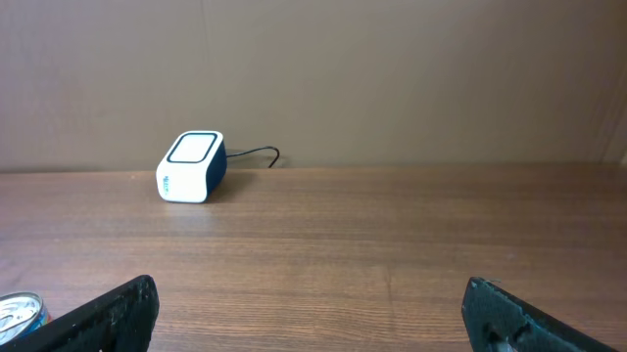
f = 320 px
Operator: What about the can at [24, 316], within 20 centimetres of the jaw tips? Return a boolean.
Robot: false
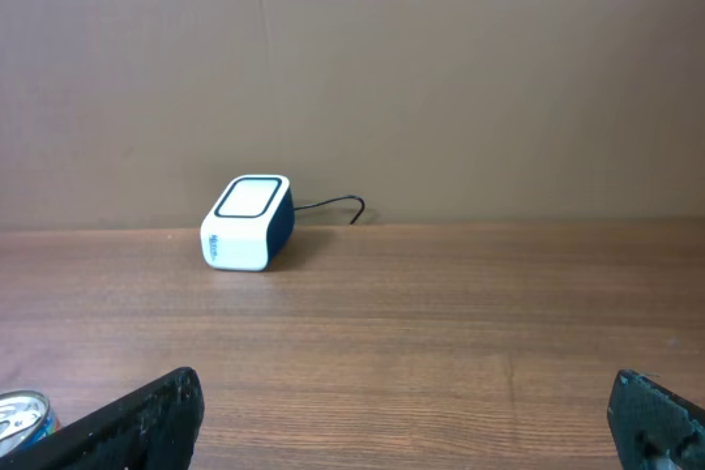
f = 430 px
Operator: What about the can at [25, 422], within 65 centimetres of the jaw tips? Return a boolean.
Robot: true
